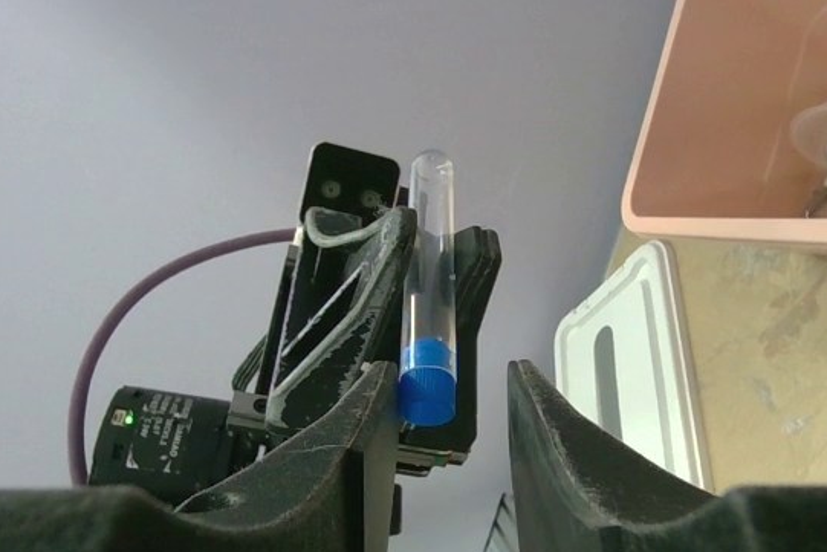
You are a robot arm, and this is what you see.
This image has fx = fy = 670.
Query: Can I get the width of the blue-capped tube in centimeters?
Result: 1.2 centimeters
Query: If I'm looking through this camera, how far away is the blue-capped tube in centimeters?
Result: 13.9 centimeters
